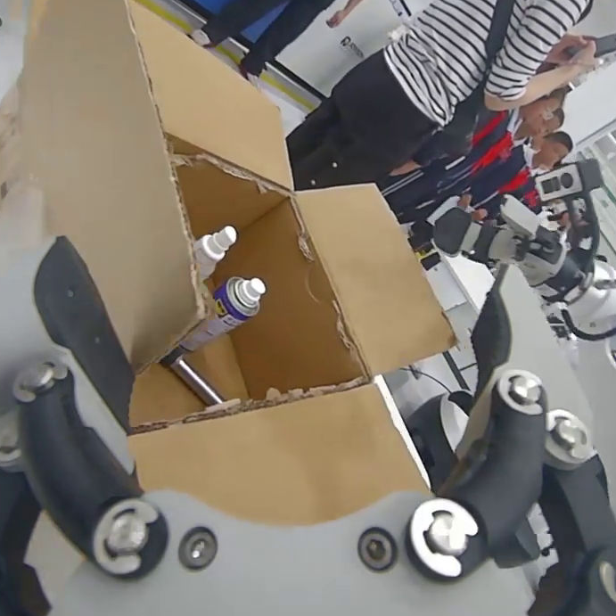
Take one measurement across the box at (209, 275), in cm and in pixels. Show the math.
True span ≈ 37.6 cm
Opposite edges: (26, 61), (386, 481)
Span in the image = sqrt((386 - 26)^2 + (481 - 61)^2) = 553 px
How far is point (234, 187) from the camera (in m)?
0.446
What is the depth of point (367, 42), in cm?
377.5
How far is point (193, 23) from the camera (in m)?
2.725
